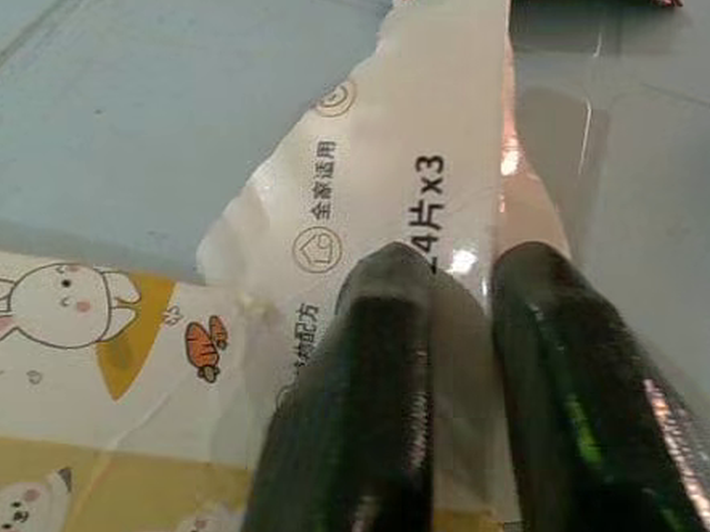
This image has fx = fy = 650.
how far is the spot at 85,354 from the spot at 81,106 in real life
Straight line: 5.0 cm.
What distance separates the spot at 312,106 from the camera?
Somewhere near 13.2 cm.
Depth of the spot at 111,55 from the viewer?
Roughly 13.2 cm.
